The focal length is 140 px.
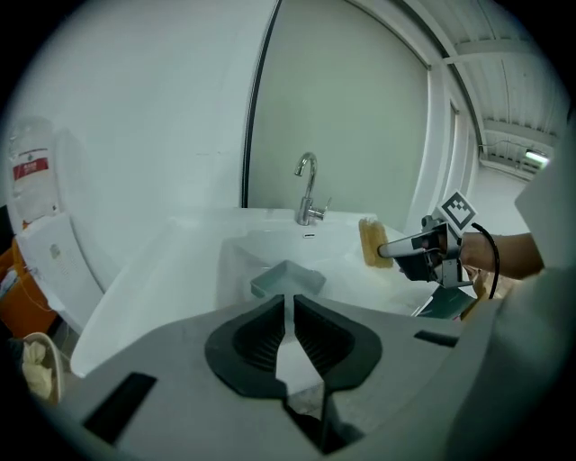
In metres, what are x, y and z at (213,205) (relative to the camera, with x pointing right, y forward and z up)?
(-0.282, 0.471, 0.093)

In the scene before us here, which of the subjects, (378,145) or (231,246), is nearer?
(231,246)

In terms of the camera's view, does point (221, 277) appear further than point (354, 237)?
No

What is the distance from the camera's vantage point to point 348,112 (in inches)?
22.89

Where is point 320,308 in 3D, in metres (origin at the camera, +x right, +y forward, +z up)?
(0.022, 0.082, -0.052)

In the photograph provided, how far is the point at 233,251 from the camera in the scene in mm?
413

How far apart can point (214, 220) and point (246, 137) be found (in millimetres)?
385

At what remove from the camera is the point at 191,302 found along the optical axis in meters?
0.196

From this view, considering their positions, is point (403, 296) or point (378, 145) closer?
point (403, 296)

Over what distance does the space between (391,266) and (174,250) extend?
1.642 ft

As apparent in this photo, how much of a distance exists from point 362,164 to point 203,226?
901 mm

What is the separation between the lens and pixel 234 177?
45.2cm

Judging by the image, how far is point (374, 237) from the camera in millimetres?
234

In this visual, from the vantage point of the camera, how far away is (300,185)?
676 mm

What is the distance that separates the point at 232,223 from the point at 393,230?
0.807 m

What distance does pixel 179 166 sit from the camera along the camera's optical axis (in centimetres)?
38.1

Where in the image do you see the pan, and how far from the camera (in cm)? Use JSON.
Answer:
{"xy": [286, 278], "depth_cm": 44.9}

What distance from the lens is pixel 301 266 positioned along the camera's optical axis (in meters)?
0.470
